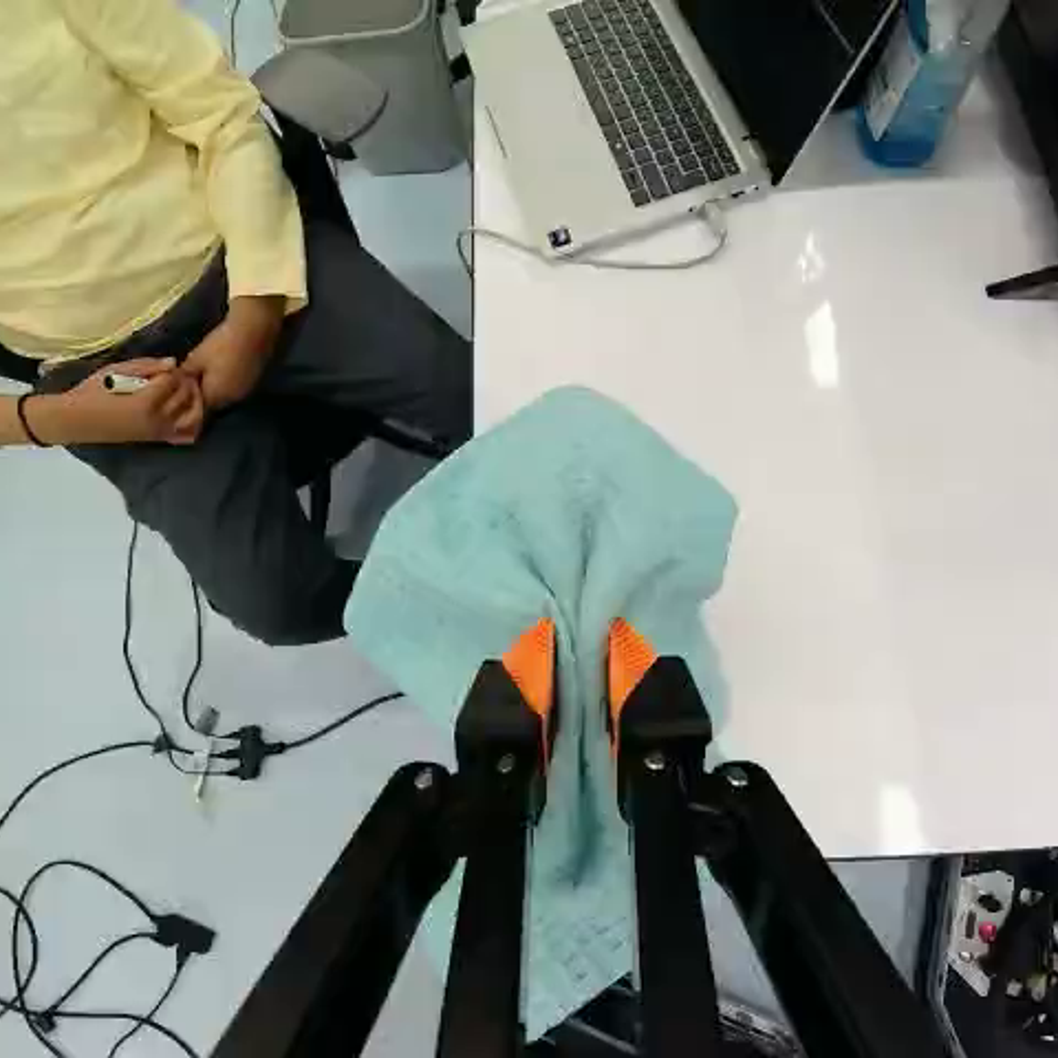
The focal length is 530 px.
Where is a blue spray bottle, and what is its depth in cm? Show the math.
Position in the image: (913, 91)
Edge pixels: (881, 56), (964, 93)
Apparent size = sqrt((964 - 881)**2 + (93 - 56)**2) = 91 px
True size ~ 7.5 cm
Distance from the camera = focal length * true size / apparent size = 530 * 7.5 / 91 = 43.7 cm
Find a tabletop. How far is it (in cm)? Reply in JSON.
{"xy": [884, 510], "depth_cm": 40.5}
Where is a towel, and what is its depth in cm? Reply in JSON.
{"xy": [569, 497], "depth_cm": 20.0}
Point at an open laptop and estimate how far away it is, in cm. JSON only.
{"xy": [633, 124], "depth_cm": 50.1}
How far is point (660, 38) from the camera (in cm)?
52.4
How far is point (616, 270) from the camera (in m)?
0.48
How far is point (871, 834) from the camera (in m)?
0.35
